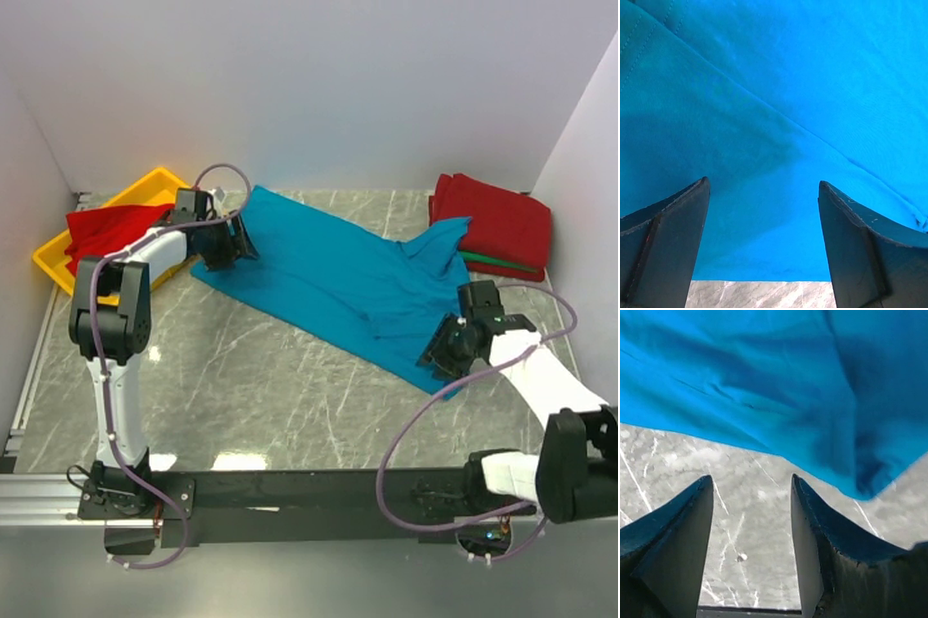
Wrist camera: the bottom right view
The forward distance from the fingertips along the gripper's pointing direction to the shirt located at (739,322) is 6.4 cm.
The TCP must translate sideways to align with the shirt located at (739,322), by 0.6 cm to the left.
